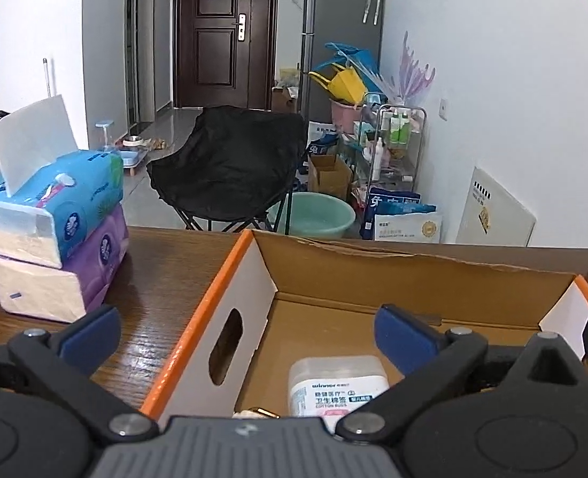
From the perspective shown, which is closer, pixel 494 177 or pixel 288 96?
pixel 494 177

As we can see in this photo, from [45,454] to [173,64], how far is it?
4.79m

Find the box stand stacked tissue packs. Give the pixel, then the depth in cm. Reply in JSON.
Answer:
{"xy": [53, 238], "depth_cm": 26.2}

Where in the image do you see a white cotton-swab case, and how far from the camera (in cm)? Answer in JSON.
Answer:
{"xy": [337, 383], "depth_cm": 23.9}

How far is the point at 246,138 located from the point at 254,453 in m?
1.60

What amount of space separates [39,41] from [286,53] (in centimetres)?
282.0

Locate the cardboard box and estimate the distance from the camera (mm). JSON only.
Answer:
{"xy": [251, 308], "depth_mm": 317}

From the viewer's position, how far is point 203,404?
22.4 centimetres

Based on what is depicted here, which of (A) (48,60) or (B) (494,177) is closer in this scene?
(B) (494,177)

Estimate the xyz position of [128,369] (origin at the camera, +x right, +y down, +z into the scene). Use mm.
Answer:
(-127, 104, 283)

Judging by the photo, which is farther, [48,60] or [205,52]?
[205,52]

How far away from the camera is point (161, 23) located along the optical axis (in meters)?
3.61

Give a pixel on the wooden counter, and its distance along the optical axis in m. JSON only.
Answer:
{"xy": [155, 297], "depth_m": 0.364}

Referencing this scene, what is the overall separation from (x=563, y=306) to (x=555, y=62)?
88.6 cm

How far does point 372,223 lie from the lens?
1.65 m

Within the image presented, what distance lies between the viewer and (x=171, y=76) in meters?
4.23

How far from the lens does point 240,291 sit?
0.30 metres

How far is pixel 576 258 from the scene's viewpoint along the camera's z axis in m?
0.49

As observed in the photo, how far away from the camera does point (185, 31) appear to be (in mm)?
3983

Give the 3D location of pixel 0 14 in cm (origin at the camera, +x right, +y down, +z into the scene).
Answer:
(-193.9, -149.8, 182.6)

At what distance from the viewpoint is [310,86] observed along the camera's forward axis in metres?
2.75
